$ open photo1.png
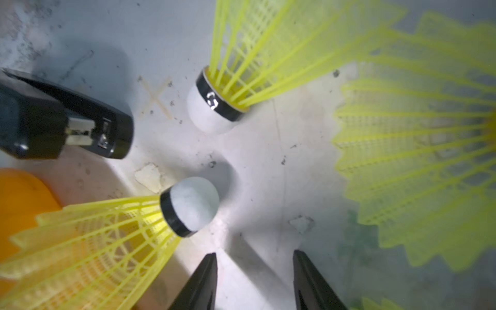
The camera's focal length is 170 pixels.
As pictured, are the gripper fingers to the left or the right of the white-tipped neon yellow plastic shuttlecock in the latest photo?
left
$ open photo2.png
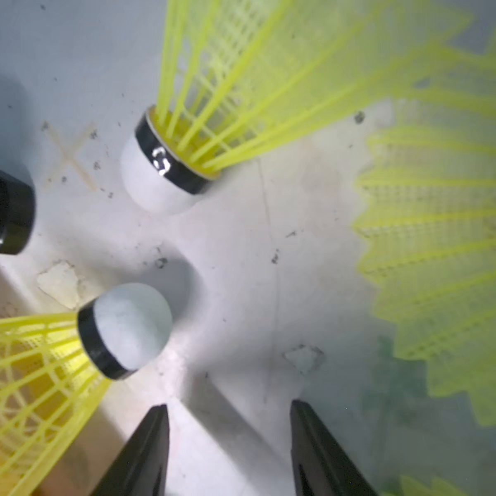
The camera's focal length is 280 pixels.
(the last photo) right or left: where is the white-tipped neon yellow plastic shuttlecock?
right
